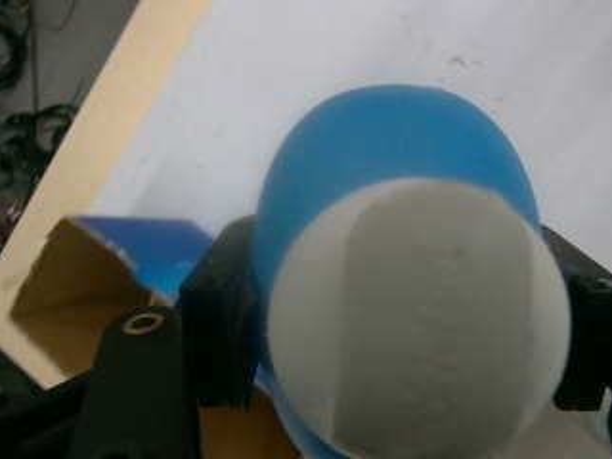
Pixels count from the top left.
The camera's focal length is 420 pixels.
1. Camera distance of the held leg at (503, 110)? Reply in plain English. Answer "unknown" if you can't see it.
unknown
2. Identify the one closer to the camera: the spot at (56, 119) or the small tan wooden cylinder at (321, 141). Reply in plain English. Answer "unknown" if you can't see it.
unknown
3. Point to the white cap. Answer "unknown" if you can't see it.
(415, 316)
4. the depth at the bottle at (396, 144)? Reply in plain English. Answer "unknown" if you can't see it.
It's roughly 3 in from the lens.
